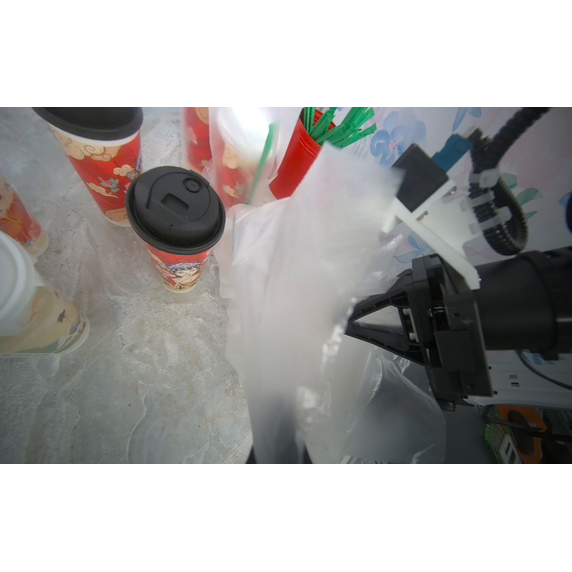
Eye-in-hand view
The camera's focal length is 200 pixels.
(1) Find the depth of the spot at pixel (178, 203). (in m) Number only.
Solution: 0.190
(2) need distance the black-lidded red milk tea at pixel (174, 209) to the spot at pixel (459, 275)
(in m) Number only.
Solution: 0.232
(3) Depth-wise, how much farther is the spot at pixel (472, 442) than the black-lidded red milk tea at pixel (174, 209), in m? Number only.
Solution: 0.348
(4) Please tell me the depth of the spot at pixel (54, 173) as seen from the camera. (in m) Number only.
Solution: 0.305
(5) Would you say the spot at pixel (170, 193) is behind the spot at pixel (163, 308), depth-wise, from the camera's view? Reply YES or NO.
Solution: NO
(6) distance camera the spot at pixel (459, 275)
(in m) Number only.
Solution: 0.132
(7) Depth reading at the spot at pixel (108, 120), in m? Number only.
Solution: 0.188
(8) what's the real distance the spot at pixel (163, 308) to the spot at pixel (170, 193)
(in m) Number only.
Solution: 0.189
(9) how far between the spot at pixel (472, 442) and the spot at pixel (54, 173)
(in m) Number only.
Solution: 1.046
